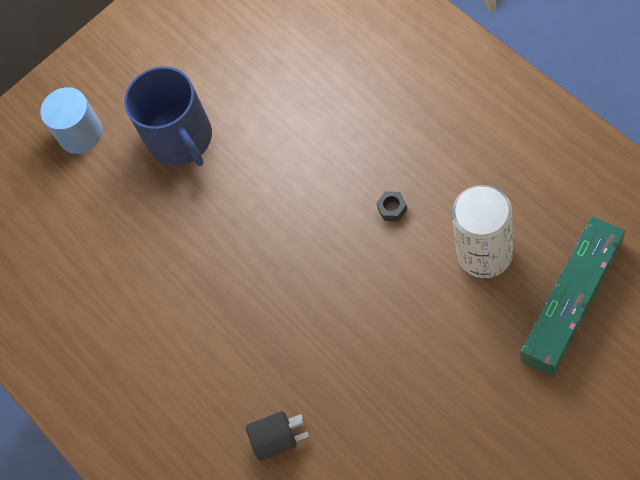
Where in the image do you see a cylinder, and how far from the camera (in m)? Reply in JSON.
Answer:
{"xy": [71, 120], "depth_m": 1.566}

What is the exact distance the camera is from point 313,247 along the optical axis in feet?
4.98

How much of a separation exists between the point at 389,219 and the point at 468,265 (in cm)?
12.3

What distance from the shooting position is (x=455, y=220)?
1373mm

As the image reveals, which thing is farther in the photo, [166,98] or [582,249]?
[166,98]

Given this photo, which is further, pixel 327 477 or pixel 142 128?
pixel 142 128

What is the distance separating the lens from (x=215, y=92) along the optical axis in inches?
64.14

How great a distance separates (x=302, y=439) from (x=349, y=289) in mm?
192

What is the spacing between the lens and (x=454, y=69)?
1.59m

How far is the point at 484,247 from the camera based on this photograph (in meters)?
1.38

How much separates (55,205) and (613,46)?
134.0 cm

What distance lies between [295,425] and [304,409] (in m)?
0.04

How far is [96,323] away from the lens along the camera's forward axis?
1.52m

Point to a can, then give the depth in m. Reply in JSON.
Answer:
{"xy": [483, 231], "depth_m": 1.360}

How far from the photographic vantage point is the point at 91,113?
1.59 metres

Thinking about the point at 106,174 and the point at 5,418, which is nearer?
the point at 106,174

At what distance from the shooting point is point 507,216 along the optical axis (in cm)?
136.3

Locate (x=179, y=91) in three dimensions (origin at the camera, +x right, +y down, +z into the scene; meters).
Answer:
(-0.179, -0.189, 1.586)

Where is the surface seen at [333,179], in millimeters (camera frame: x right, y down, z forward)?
(17, -75, 1552)
